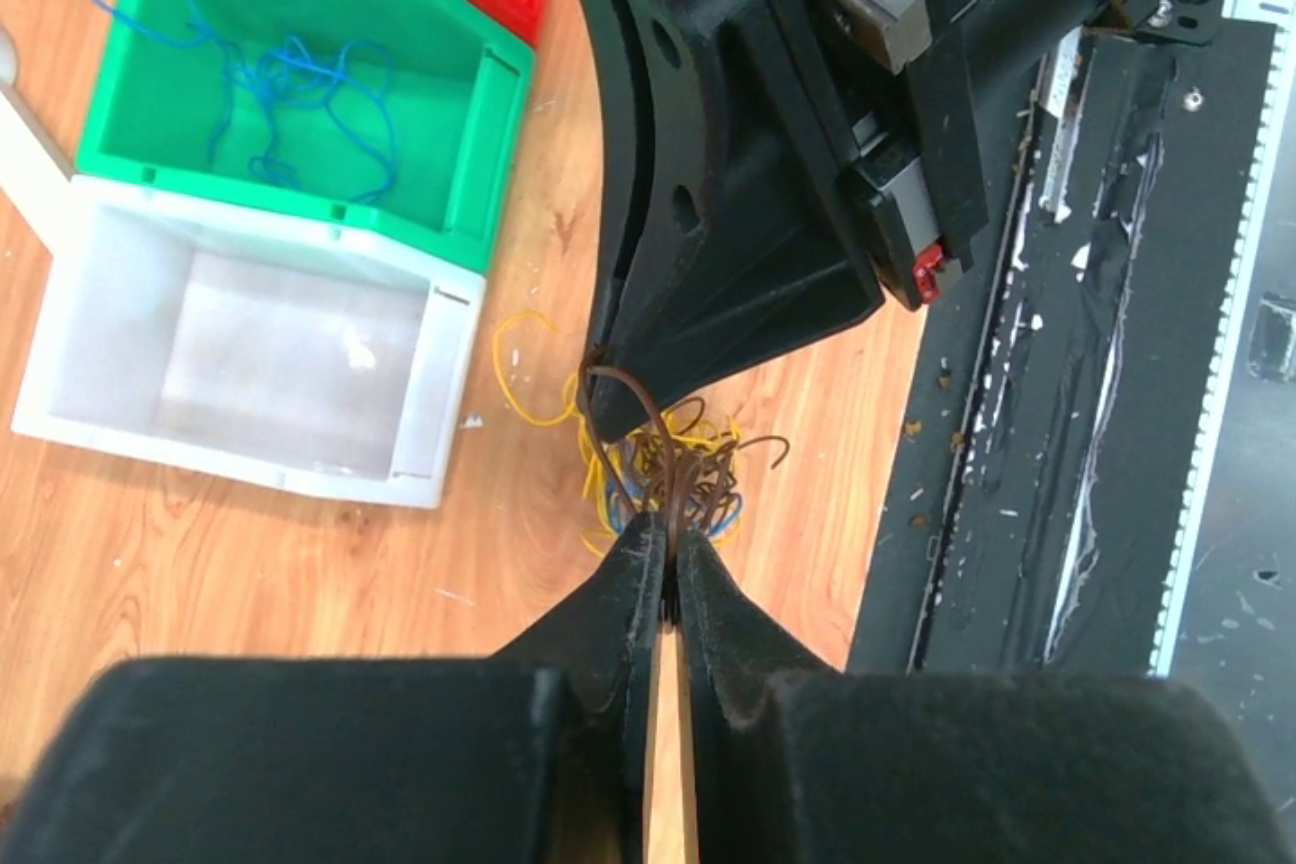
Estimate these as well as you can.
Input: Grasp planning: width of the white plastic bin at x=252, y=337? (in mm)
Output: Roughly 119 mm
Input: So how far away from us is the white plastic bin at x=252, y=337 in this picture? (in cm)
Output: Roughly 42.1 cm
